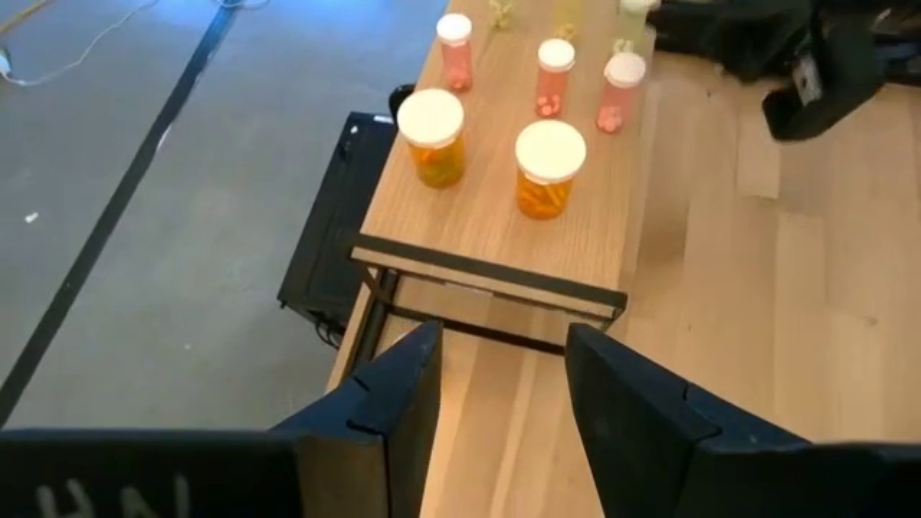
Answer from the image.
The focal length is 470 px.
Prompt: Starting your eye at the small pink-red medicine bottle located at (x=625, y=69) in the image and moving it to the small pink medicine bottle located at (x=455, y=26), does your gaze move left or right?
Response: left

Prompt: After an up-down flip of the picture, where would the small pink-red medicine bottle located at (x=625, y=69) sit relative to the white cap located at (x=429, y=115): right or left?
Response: right

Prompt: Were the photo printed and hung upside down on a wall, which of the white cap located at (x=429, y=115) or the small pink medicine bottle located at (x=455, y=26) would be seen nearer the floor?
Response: the small pink medicine bottle

